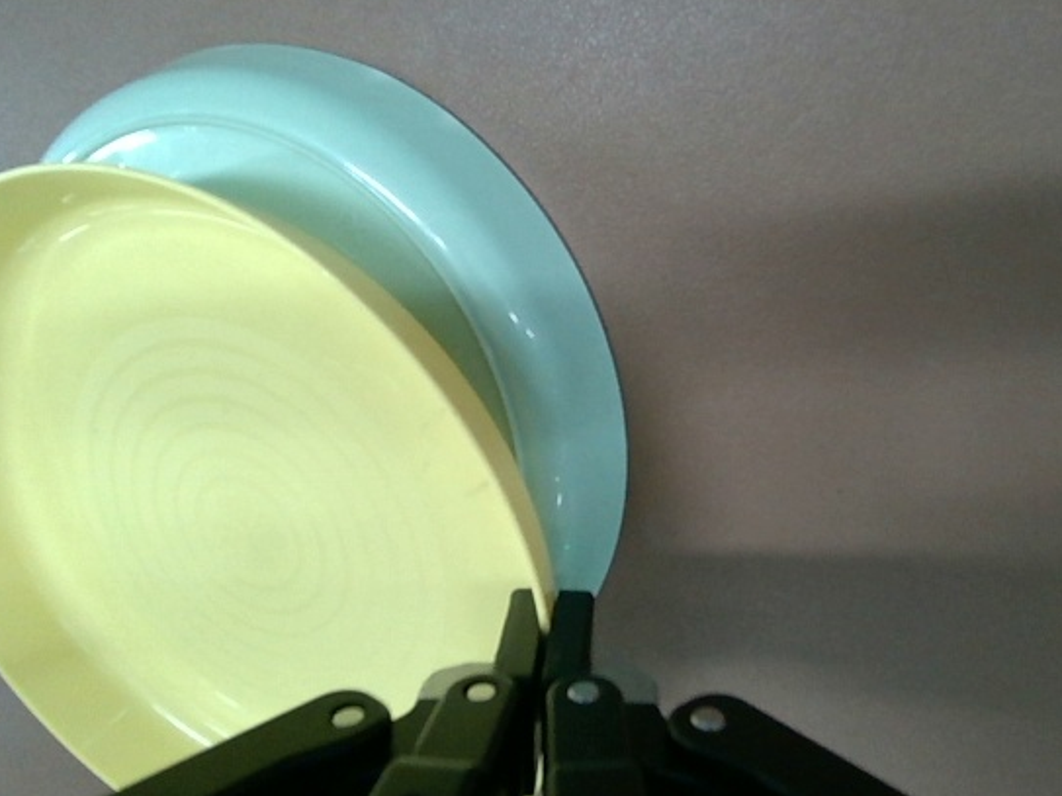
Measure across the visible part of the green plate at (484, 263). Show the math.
True size: about 13.5 cm
Edge pixels: (165, 69), (627, 452)
Apparent size = sqrt((627 - 165)^2 + (452 - 69)^2) = 600 px
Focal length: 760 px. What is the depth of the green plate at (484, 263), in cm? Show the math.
Distance = focal length * true size / apparent size = 760 * 13.5 / 600 = 17.1 cm
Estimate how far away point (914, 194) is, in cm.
13.6
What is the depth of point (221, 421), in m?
0.174
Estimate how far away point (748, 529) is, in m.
0.167
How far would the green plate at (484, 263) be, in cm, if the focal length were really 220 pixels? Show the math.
Distance = focal length * true size / apparent size = 220 * 13.5 / 600 = 5.0 cm
